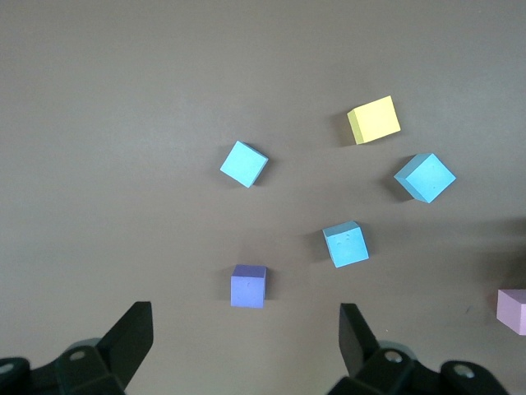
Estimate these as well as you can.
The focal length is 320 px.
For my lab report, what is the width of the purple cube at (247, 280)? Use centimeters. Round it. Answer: ~6 centimeters
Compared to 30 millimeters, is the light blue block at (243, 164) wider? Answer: yes
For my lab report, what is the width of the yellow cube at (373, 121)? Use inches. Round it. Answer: ~3 inches
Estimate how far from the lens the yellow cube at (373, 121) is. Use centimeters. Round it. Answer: ~53 centimeters
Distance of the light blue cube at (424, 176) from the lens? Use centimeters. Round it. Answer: ~53 centimeters
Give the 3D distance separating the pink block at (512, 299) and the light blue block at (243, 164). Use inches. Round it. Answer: ~21 inches
